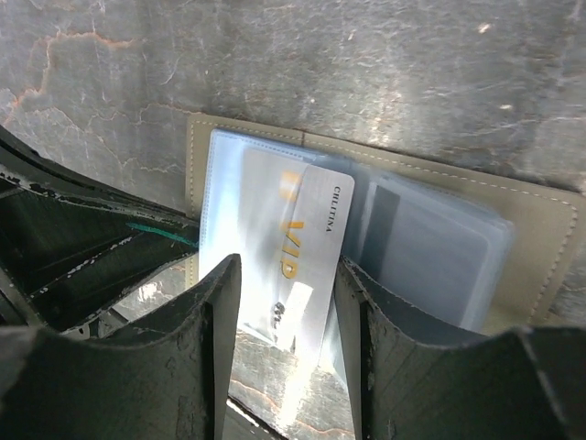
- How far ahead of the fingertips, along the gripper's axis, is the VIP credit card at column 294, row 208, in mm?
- 15 mm from the fingertips.
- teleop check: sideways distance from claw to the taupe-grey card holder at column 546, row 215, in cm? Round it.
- 9 cm right, roughly.
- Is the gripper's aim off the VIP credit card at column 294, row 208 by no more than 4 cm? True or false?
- true
